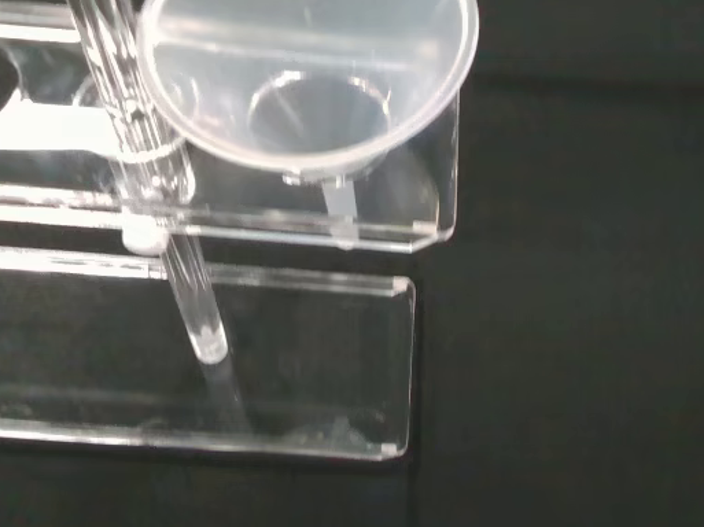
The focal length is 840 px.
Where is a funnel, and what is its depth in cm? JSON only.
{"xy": [298, 70], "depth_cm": 25.4}
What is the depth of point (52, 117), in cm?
25.3
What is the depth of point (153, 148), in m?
0.247
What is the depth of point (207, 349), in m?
0.396
